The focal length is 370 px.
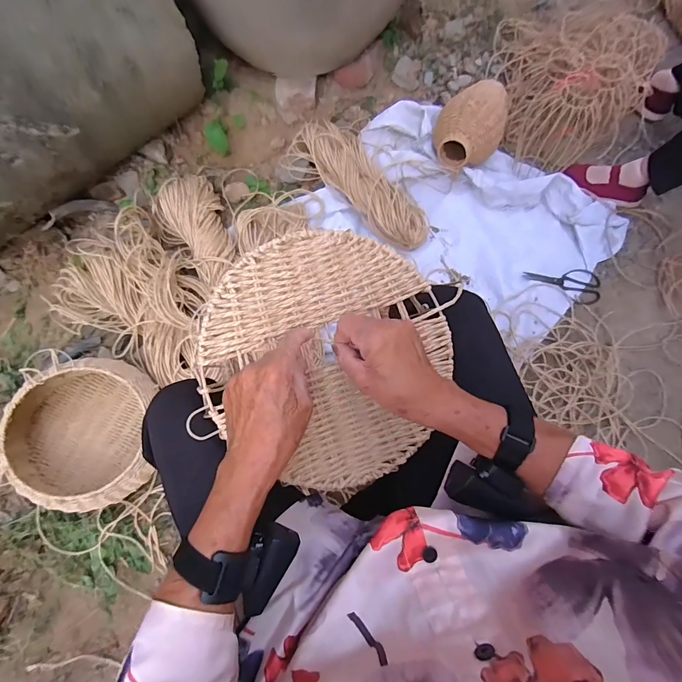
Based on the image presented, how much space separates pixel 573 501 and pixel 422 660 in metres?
0.181

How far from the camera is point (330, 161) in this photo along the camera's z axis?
1028 millimetres

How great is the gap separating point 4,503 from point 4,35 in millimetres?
925

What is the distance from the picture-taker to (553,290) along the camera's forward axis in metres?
1.014

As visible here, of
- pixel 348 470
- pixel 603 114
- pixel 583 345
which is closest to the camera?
pixel 348 470

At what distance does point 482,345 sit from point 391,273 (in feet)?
0.490

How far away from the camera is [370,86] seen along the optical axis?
4.062 ft

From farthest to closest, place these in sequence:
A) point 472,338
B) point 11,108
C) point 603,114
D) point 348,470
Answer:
point 603,114
point 11,108
point 472,338
point 348,470

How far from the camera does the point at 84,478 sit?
0.816m

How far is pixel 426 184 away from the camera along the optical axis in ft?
3.622

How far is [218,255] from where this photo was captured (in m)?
0.933

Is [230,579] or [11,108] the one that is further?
[11,108]

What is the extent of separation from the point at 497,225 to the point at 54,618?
1422mm

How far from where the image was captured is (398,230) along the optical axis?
99.6 cm

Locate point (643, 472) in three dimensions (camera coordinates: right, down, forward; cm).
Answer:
(23.5, 10.3, 29.0)

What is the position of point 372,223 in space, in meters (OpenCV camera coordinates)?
(0.084, -0.316, 1.019)

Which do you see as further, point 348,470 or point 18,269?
point 18,269

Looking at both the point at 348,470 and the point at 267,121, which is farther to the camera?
the point at 267,121

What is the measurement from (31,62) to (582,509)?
3.669 feet

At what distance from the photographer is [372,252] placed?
42.7 centimetres

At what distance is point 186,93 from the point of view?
3.245 feet

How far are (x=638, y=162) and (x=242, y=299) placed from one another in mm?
1206

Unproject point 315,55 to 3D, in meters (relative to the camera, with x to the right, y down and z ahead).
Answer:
(-0.072, -0.793, 1.069)
